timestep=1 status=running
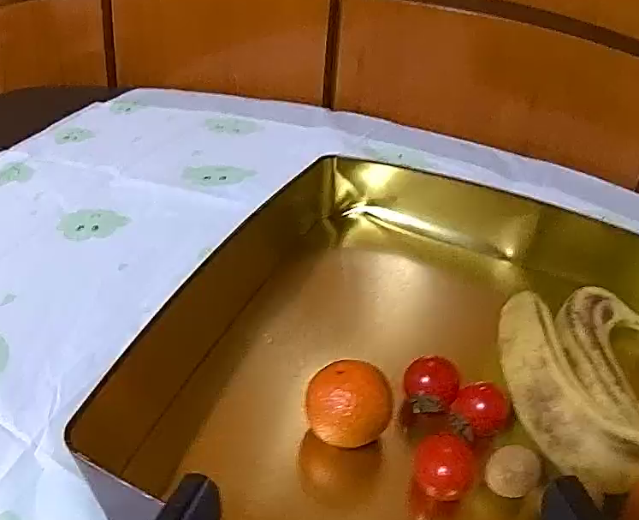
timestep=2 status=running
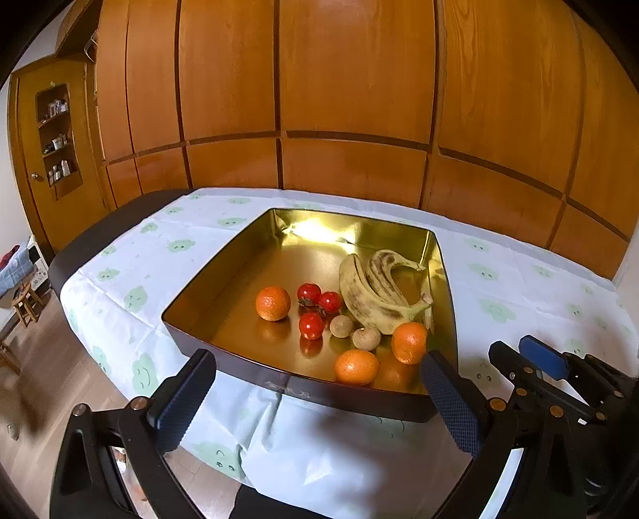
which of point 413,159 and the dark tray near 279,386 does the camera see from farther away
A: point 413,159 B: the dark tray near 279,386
A
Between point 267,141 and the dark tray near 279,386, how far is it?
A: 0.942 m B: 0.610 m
B
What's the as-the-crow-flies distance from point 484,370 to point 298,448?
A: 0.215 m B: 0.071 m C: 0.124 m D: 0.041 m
A
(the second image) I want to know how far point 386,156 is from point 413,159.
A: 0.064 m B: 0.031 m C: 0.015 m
A
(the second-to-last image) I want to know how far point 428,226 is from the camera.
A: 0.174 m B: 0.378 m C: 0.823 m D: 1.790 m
B
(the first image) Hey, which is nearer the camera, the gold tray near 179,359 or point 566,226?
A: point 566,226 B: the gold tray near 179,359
B
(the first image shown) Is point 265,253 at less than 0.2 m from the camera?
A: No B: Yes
A
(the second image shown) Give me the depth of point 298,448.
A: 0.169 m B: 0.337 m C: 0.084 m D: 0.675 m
A
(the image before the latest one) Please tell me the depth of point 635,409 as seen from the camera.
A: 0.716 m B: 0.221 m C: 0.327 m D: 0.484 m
B
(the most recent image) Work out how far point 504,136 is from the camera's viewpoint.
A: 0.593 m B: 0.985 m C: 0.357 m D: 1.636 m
C
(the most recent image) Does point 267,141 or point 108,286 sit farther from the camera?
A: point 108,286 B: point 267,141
B
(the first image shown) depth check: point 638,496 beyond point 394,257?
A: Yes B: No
B
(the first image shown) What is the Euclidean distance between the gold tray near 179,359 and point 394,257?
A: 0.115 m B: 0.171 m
B
